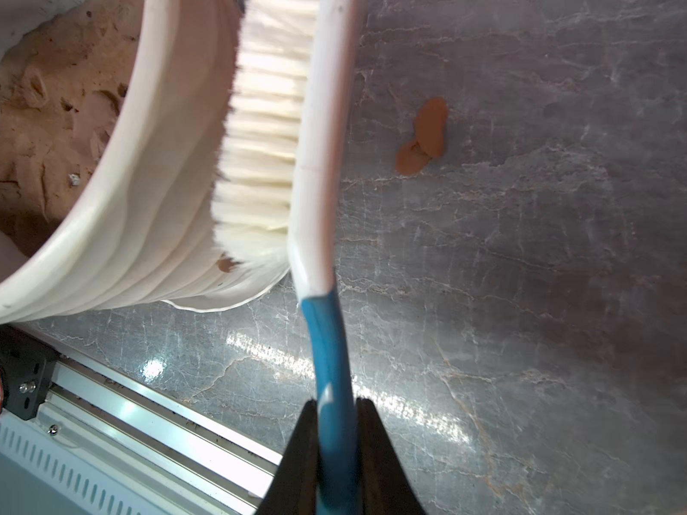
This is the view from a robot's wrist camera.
**Question:** Work out how far the white brush at (286, 133) is from the camera's viewpoint. Measure in metres. Tell me briefly.
**Answer:** About 0.075 m.

**Question:** Tell me the distance from the viewpoint to the spot at pixel (148, 413). Measure in metres. Tell me briefly.
**Answer:** That's 0.272 m.

**Question:** Next: depth of the spot at pixel (438, 89) minus depth of the spot at pixel (103, 233). Measure in metres. Tell me briefly.
**Answer:** 0.148 m, approximately.

